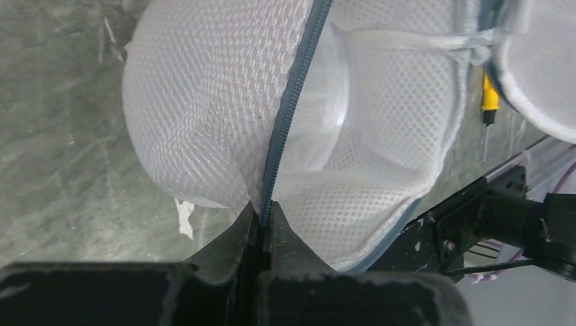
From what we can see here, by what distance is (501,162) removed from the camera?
0.480 metres

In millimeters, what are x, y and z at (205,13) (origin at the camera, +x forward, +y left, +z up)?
(129, 32, 58)

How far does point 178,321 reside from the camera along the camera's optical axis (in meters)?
0.033

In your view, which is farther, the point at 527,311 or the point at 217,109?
the point at 527,311

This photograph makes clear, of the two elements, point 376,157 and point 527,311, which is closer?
point 376,157

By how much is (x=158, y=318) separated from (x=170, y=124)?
0.122m

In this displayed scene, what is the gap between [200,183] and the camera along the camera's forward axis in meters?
0.142

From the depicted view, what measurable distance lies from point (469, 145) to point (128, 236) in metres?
0.411

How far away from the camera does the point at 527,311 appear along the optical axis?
1.951 feet

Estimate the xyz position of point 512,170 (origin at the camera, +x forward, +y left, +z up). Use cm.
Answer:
(48.5, -32.4, -1.1)

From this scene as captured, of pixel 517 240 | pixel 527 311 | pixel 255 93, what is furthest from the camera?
pixel 527 311

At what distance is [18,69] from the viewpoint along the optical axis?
20.0 cm

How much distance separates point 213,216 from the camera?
0.277 metres

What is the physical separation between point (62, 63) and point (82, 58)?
1.3 centimetres

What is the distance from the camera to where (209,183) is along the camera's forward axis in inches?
5.52

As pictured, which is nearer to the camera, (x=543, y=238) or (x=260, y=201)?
(x=260, y=201)

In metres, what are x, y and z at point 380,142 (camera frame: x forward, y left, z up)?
(0.216, -0.059, 0.013)

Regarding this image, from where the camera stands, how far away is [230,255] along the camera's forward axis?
8.4cm

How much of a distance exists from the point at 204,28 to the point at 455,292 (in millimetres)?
126

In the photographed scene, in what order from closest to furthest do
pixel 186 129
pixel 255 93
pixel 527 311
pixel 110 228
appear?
pixel 255 93, pixel 186 129, pixel 110 228, pixel 527 311

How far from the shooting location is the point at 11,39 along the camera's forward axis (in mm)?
196

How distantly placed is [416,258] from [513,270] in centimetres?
25.3

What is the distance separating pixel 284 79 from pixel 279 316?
9.0 cm
